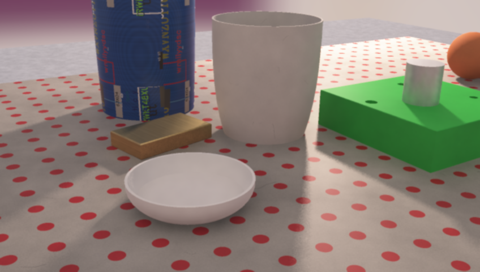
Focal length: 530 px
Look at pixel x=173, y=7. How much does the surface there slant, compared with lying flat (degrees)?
90
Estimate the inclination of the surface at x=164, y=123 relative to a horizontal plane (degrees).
0
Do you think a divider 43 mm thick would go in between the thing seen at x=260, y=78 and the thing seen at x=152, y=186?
yep
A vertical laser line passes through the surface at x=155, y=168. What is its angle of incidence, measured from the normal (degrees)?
70
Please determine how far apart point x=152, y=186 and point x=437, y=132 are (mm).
202
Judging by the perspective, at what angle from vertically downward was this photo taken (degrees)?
70
